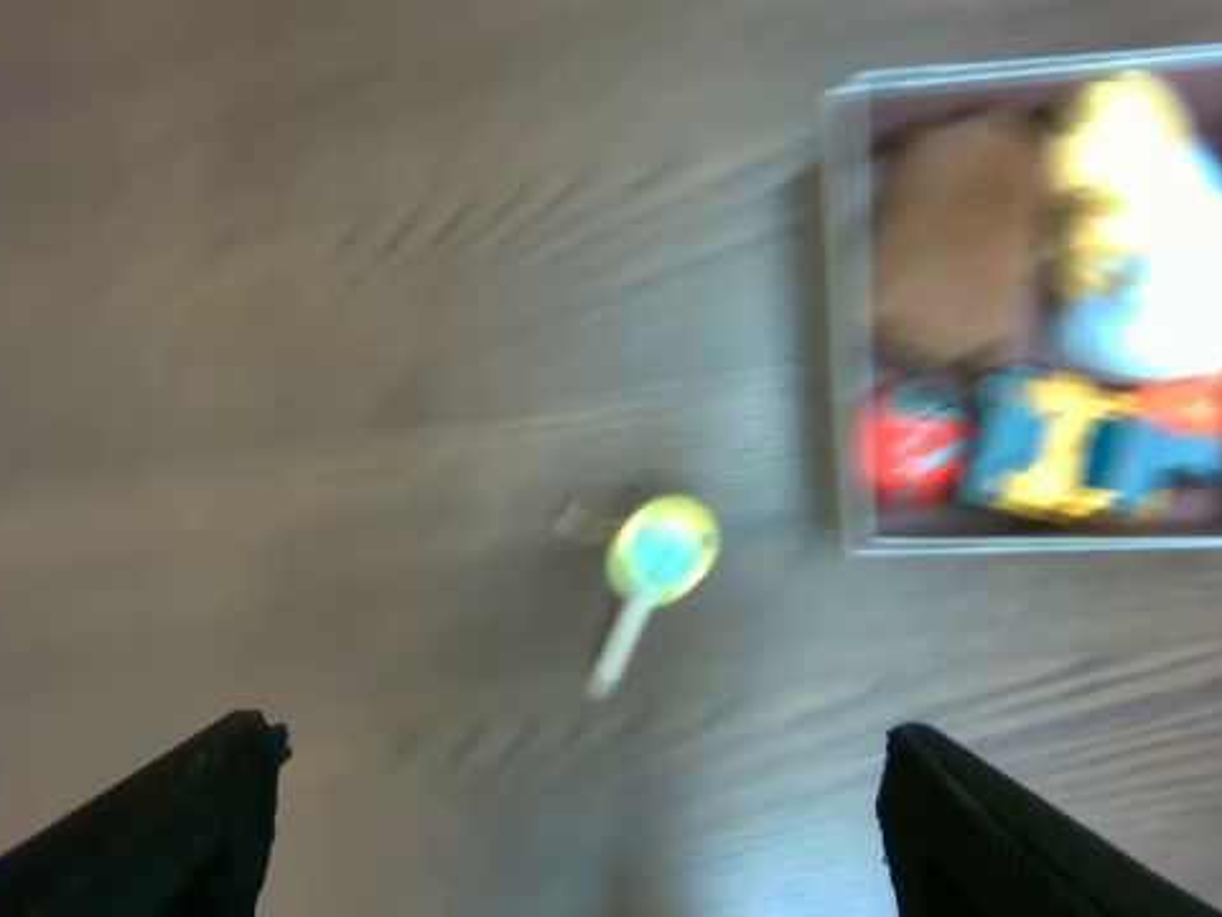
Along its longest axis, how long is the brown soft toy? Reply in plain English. About 10.3 centimetres.
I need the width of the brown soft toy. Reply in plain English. 6.4 centimetres or so.
